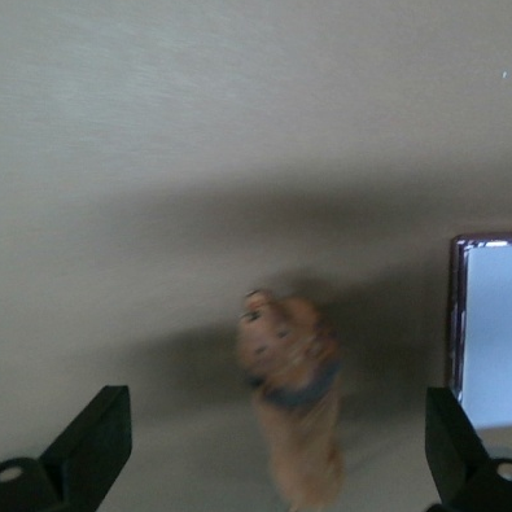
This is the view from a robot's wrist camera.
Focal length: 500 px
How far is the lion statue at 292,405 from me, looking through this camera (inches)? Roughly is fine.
7 inches

